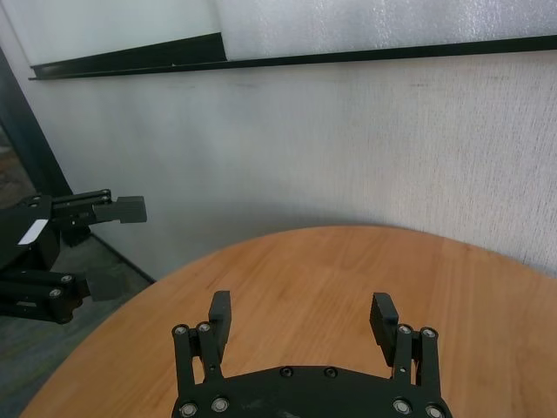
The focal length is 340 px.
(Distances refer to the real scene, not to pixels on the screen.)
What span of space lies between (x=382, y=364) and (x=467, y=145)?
26.4cm

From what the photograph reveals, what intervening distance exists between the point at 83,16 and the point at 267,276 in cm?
91.9

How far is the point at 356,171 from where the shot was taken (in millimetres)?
529

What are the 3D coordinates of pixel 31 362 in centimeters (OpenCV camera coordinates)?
(-104.7, 64.3, 144.2)

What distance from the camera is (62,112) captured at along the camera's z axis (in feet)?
4.798

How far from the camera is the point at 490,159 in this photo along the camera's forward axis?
15.29 inches

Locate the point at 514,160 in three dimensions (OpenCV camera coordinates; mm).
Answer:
(258, -55, 372)

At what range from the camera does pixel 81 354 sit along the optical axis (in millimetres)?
395

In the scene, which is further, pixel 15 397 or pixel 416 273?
pixel 15 397

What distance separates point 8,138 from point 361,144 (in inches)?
81.04

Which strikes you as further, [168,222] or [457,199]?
[168,222]

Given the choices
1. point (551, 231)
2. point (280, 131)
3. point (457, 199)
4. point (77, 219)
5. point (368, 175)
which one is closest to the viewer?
point (77, 219)

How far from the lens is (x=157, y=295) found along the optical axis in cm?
46.7

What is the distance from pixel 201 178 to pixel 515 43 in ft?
2.313

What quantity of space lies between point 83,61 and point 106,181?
563 mm

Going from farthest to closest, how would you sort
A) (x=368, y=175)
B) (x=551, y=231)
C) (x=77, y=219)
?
(x=368, y=175)
(x=551, y=231)
(x=77, y=219)

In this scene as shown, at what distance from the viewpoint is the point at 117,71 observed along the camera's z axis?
90.6cm

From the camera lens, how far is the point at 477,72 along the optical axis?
1.170 feet

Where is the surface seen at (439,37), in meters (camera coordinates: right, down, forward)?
(0.165, -0.178, 0.348)

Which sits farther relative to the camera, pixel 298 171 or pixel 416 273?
pixel 298 171

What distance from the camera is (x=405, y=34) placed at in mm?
369

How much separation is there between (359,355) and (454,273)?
0.165 metres

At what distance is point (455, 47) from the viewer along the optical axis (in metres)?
0.337
